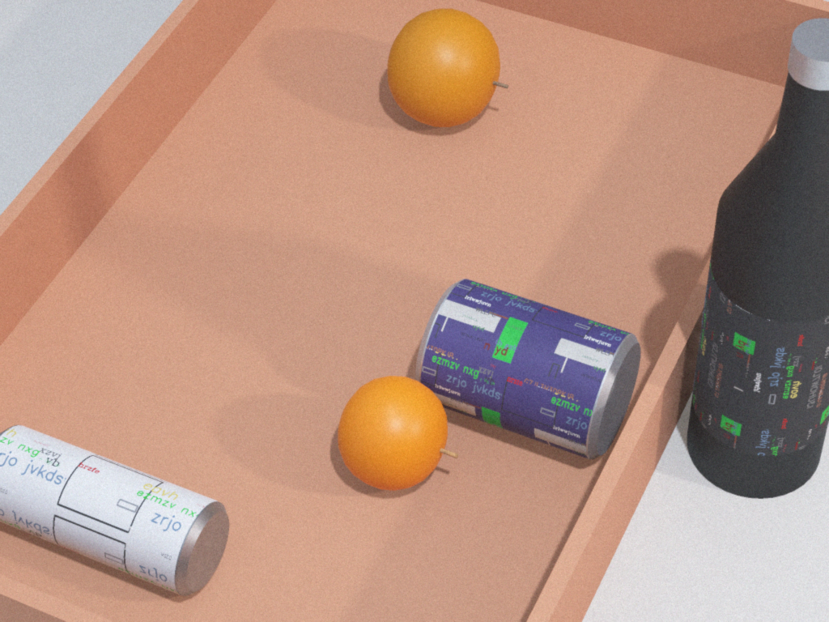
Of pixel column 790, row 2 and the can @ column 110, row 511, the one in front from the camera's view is the can @ column 110, row 511.
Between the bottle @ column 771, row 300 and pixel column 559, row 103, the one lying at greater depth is pixel column 559, row 103.
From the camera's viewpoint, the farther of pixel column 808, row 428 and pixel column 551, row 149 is pixel column 551, row 149.
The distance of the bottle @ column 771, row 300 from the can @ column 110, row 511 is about 35.9 cm.
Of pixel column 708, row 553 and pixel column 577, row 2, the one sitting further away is pixel column 577, row 2.
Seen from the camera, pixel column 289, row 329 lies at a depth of 113.7 cm.
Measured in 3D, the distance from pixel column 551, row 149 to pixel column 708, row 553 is 32.3 cm.
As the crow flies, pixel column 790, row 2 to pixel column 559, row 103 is 16.5 cm.
